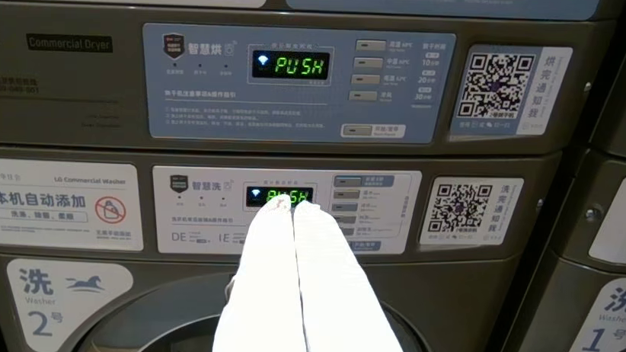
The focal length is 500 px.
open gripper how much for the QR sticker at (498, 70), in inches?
2.5 in
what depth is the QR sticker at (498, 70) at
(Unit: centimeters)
46.9 cm
